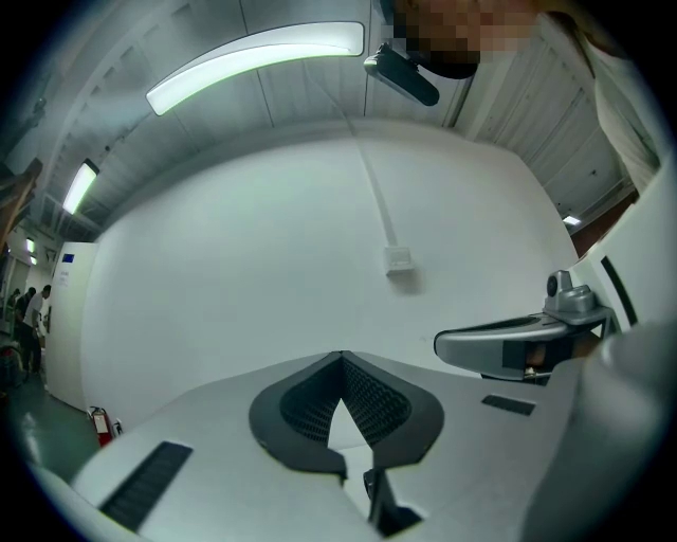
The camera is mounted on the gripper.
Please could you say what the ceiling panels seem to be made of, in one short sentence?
The ceiling panels seem to be made of metal.
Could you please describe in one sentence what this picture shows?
A fisheye view from a gripper-mounted camera shows grey gripper parts with a black textured insert in front of a plain white wall, with ceiling lights above, a person partly visible at the upper right and people in the background at the far left.
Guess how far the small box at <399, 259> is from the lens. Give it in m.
0.494 m
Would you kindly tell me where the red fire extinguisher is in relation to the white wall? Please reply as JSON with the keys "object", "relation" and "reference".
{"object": "red fire extinguisher", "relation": "next to", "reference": "white wall"}
